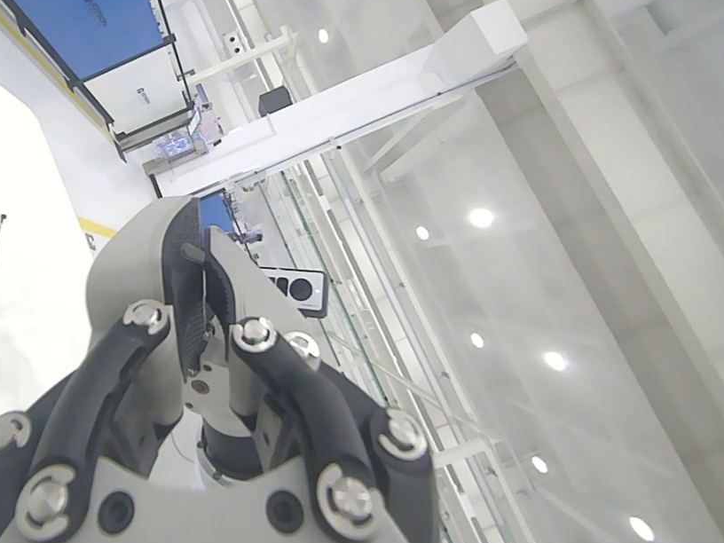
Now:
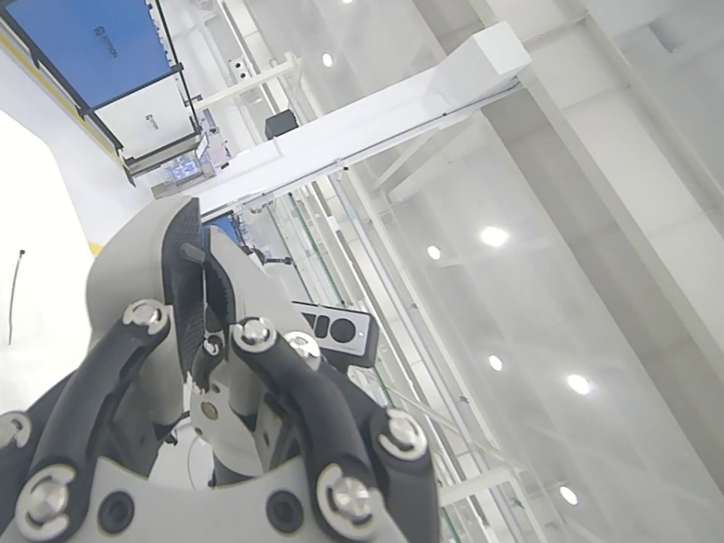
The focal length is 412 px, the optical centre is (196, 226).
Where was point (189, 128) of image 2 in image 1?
[181, 103]
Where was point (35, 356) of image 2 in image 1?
[20, 326]
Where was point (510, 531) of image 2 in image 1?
[483, 497]
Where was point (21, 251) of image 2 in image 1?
[3, 216]
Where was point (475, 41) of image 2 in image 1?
[473, 18]
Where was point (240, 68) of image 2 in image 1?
[234, 42]
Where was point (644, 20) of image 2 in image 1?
[642, 1]
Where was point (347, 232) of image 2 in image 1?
[338, 212]
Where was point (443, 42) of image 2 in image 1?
[440, 18]
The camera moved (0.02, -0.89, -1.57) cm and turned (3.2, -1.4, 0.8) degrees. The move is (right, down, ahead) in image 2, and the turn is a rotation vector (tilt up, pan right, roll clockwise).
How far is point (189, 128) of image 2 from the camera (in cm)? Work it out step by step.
Same point in image 1: (181, 103)
Lens distortion: small
With the camera's turn undone = (181, 103) rotated by (-3.2, 1.4, -0.8) degrees = (190, 128)
Parallax in x = 190 - 189 = 1 px, too small to triangulate
Estimated depth ≈ 398.3 cm
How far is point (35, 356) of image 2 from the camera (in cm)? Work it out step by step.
Same point in image 1: (20, 326)
Lens distortion: small
With the camera's turn undone = (20, 326) rotated by (-3.2, 1.4, -0.8) degrees = (31, 352)
Parallax in x = 31 - 35 = -4 px, too small to triangulate
Estimated depth ≈ 47.6 cm
